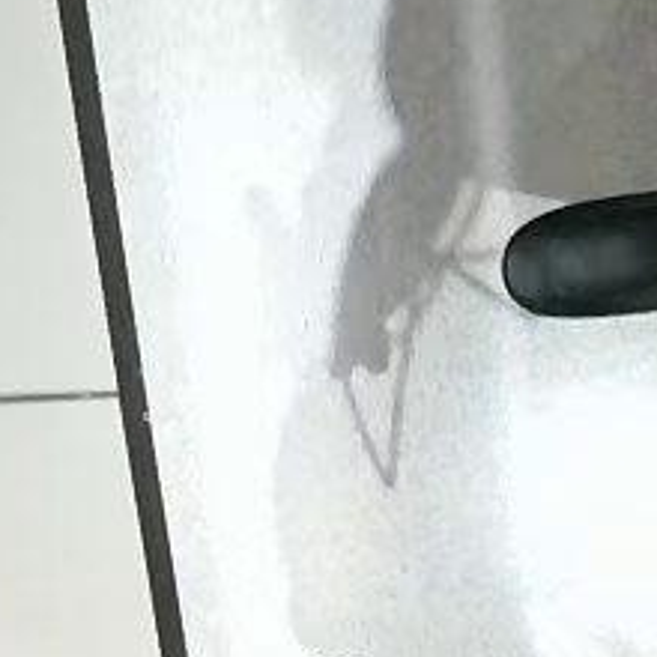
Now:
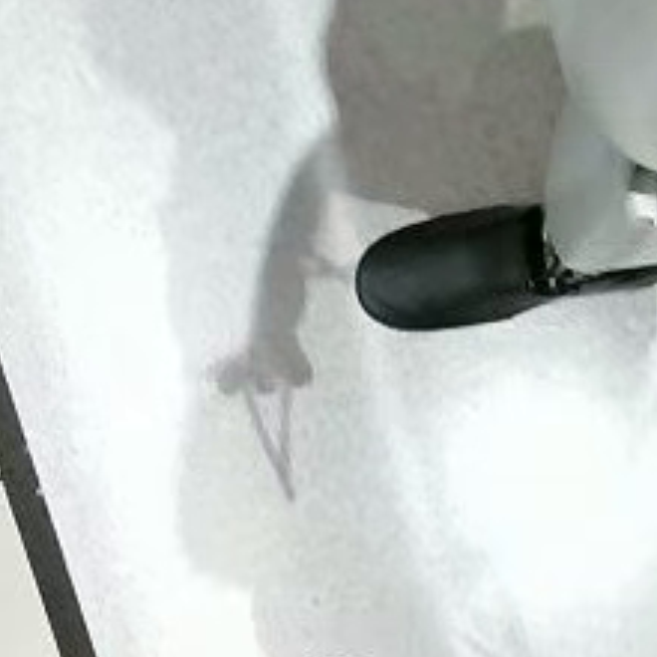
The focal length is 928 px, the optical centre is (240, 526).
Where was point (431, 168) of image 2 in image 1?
[602, 140]
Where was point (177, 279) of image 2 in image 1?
[317, 219]
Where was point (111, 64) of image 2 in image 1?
out of view
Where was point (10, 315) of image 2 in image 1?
[143, 233]
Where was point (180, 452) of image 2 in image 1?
[290, 396]
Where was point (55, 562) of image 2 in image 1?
[153, 489]
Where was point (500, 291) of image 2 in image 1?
out of view
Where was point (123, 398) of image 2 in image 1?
[242, 333]
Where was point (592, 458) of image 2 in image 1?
out of view
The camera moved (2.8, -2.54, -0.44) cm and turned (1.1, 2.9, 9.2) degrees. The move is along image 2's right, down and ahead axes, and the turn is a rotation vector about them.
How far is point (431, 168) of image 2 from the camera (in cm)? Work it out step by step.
Same point in image 1: (602, 140)
Lens distortion: too large to triangulate
Estimated depth ≈ 57.2 cm
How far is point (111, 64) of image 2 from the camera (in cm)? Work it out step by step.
Same point in image 1: out of view, so can't triangulate
Estimated depth ≈ 58.9 cm
